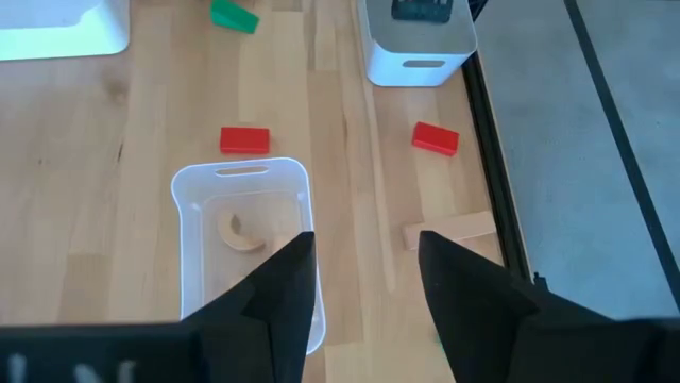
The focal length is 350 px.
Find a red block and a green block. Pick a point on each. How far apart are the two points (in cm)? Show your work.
Red block: pixel (436, 138), depth ≈ 47.8 cm
Green block: pixel (232, 19), depth ≈ 49.2 cm
Offset across the image ≈ 33.6 cm
Depth offset = 49.2 − 47.8 = 1.4 cm
Straight-line distance = √(offset across the image² + depth offset²) = √(33.6² + 1.4²) = 33.6 cm
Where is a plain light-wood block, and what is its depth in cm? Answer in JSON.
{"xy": [473, 225], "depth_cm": 44.7}
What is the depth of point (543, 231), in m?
1.342
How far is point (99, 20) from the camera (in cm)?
41.5
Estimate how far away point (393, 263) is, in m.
0.432
